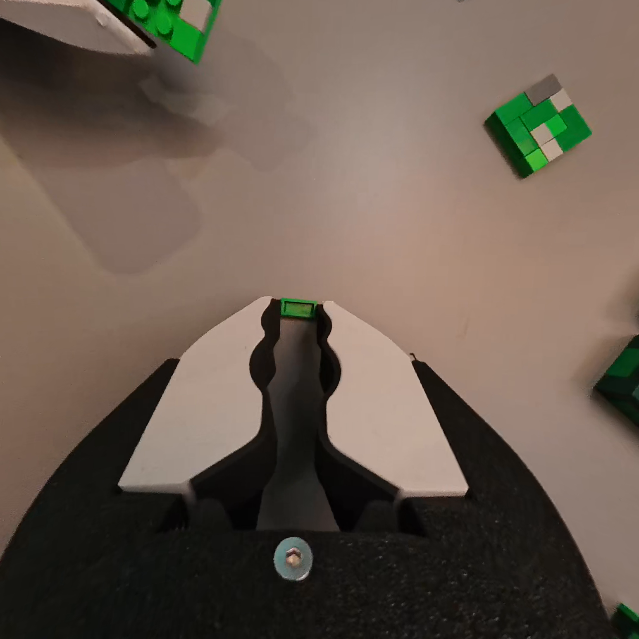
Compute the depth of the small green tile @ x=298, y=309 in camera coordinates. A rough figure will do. approx. 6 in
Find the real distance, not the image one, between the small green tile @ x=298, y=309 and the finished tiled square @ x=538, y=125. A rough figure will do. approx. 5 in
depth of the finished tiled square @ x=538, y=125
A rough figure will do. approx. 6 in
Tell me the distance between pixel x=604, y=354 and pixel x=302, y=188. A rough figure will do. approx. 6 in
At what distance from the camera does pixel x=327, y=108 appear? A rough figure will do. approx. 6 in
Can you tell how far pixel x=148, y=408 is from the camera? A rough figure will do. approx. 3 in
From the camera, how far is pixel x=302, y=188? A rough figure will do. approx. 6 in
